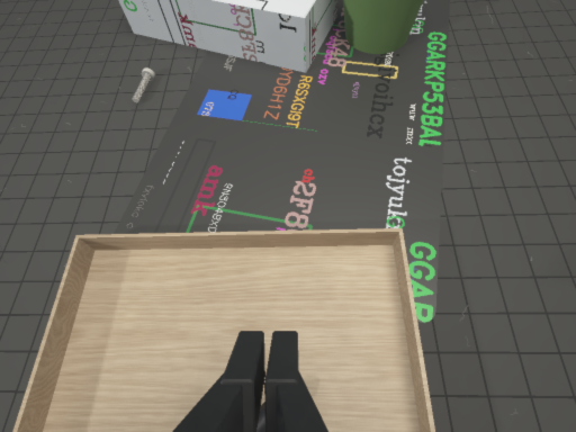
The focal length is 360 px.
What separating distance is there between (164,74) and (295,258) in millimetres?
226

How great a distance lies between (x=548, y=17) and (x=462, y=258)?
0.921ft

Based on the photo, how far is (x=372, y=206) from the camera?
25.8 centimetres

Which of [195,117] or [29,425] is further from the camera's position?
[195,117]

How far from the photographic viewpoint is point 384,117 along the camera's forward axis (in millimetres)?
298

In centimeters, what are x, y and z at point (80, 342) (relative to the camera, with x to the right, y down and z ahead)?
(-12.7, 7.7, 22.1)

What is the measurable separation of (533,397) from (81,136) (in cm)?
36.9

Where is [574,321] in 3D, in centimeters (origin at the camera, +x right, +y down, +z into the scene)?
(16.9, 6.2, 21.3)

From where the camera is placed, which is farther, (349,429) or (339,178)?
(339,178)

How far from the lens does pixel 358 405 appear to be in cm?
19.6

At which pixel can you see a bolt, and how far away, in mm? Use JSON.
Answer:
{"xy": [143, 83], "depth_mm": 325}

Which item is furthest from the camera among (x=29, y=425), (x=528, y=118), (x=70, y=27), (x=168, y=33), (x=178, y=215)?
(x=70, y=27)

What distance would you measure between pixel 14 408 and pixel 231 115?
248mm

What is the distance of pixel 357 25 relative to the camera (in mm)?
317

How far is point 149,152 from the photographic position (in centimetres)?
29.6

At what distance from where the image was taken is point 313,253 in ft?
0.79

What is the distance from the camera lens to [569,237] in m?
0.24

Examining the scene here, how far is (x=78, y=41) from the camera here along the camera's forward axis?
1.229 ft

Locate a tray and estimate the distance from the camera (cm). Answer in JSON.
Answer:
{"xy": [191, 309], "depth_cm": 22.7}
